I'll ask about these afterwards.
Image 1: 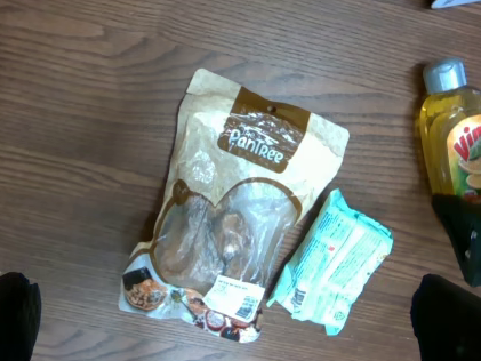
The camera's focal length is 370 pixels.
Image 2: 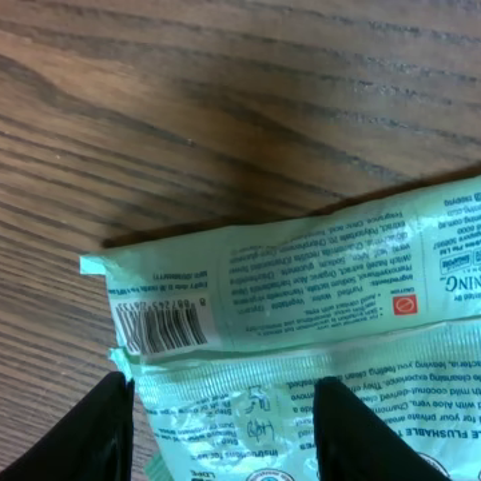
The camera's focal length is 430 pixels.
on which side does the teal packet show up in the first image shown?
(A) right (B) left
(A) right
